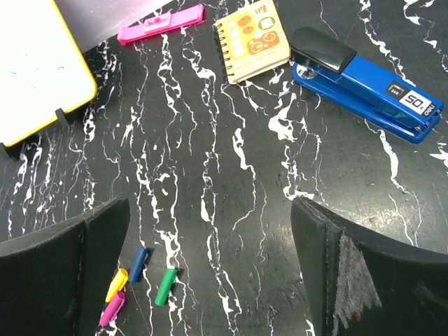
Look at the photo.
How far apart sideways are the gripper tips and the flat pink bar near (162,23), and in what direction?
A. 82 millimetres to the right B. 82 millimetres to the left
B.

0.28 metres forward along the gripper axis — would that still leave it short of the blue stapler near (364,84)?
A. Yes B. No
B.

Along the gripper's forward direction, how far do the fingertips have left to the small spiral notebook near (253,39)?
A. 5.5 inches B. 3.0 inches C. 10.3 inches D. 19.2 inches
C.

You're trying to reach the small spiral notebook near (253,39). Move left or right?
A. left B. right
B.

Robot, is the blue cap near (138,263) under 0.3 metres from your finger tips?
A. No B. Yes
B.

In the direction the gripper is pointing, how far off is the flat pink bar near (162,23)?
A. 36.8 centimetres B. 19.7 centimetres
A.

